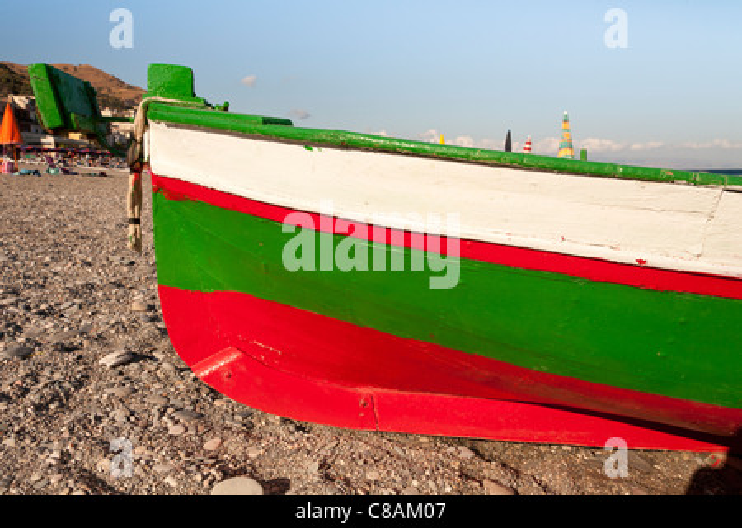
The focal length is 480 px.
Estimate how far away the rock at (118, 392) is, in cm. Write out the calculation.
Edge pixels: (106, 393), (135, 390)
Real size ≈ 19.1 cm
Size in pixels = sqrt((135 - 106)^2 + (393 - 390)^2) = 29 px
Distance from the camera = focal length * real size / size in pixels = 480 * 19.1 / 29 = 316.1 cm
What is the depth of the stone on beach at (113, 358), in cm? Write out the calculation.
Edge pixels: (99, 364), (132, 353)
Real size ≈ 25.8 cm
Size in pixels = sqrt((132 - 99)^2 + (364 - 353)^2) = 35 px
Distance from the camera = focal length * real size / size in pixels = 480 * 25.8 / 35 = 353.8 cm
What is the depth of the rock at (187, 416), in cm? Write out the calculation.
Edge pixels: (173, 413), (201, 417)
Real size ≈ 17.1 cm
Size in pixels = sqrt((201 - 173)^2 + (417 - 413)^2) = 28 px
Distance from the camera = focal length * real size / size in pixels = 480 * 17.1 / 28 = 293.1 cm
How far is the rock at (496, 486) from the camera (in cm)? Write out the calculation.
Edge pixels: (482, 481), (515, 494)
Real size ≈ 17.8 cm
Size in pixels = sqrt((515 - 482)^2 + (494 - 481)^2) = 35 px
Distance from the camera = focal length * real size / size in pixels = 480 * 17.8 / 35 = 244.1 cm
